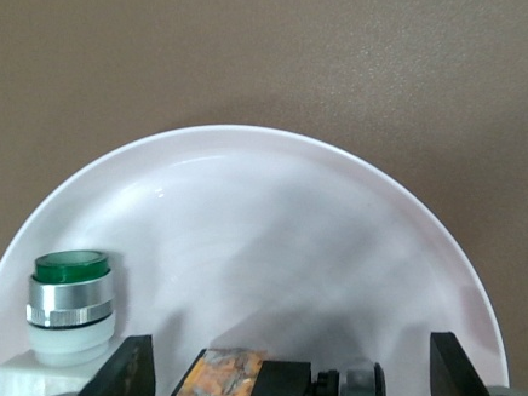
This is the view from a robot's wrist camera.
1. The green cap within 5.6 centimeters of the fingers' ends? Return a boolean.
false
